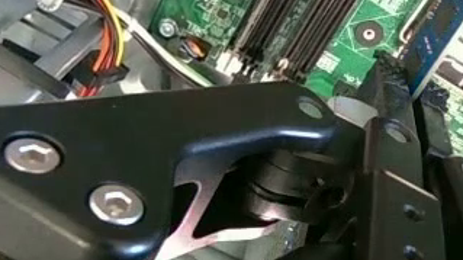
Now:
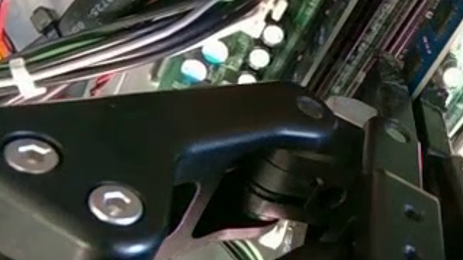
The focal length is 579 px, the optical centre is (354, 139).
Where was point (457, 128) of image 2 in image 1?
[419, 10]
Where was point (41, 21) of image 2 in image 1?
out of view
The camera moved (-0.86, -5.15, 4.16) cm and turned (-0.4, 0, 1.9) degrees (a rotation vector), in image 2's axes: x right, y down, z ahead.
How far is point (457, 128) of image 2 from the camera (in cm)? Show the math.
In image 1: (419, 10)
Lens distortion: small
With the camera's turn undone = (419, 10) rotated by (0.4, 0, -1.9) degrees = (415, 4)
Parallax in y = 4 - 128 = -124 px
Pixels from centre = 4 - 139 = -135 px
Depth = (focal length × move down - pixels from centre × move ahead) / parallax = (579 × (-5.15) - (-135) × 4.16) / (-124) = (-2981.85 - (-561.6)) / (-124) = -2420.25 / (-124) = 19.5 cm
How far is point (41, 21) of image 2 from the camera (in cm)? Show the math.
In image 1: out of view, so can't triangulate
Estimated depth ≈ 11.9 cm
